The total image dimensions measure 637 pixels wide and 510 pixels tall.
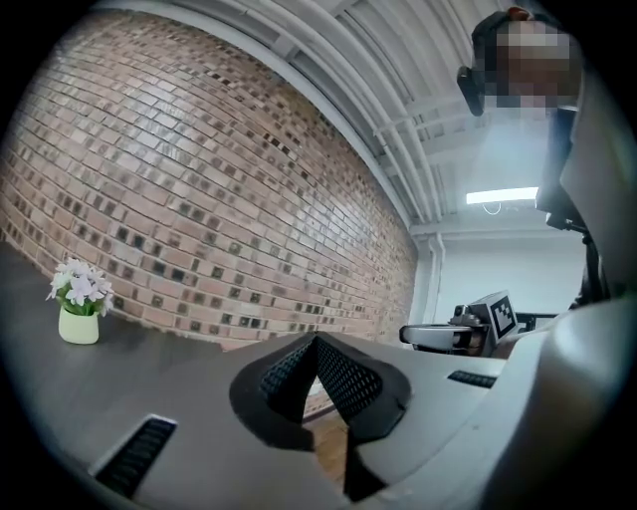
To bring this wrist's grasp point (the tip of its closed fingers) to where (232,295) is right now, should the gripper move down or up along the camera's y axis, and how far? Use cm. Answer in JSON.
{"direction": "down", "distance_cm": 12.8}

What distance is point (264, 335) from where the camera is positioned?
672 millimetres

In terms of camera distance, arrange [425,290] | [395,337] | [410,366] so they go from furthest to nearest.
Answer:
[425,290]
[395,337]
[410,366]

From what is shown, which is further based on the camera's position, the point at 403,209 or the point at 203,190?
the point at 403,209

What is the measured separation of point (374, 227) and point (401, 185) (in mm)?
1101

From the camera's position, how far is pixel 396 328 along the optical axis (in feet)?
6.452

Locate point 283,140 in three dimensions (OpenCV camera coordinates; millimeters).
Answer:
(-200, -644, 733)

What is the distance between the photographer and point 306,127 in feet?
2.763

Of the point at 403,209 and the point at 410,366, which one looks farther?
the point at 403,209

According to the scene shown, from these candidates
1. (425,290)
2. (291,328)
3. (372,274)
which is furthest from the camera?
(425,290)

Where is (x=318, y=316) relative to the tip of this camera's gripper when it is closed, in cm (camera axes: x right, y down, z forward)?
(-0.8, 34.7, 79.9)

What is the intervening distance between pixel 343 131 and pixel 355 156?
0.252 m

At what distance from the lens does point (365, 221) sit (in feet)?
4.254

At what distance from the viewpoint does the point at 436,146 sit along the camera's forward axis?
1166 mm

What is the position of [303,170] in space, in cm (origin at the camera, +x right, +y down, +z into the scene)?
(-9.0, -49.3, 83.1)

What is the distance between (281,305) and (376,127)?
5.240 ft

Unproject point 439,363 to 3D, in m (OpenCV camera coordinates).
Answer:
(0.053, 0.048, 0.046)

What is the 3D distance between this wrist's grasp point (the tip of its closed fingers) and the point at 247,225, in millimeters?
637

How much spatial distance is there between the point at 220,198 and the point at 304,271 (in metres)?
0.552

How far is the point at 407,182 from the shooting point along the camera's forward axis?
1.588 m

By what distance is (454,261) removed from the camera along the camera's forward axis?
2093 mm

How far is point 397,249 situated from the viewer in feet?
6.131

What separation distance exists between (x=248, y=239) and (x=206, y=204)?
230 millimetres

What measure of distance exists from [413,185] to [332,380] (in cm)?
220.4

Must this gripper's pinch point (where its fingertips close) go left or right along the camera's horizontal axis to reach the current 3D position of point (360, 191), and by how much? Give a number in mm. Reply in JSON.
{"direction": "right", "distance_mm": 372}

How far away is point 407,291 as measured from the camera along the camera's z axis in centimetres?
224.5

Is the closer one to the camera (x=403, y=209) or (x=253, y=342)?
(x=253, y=342)
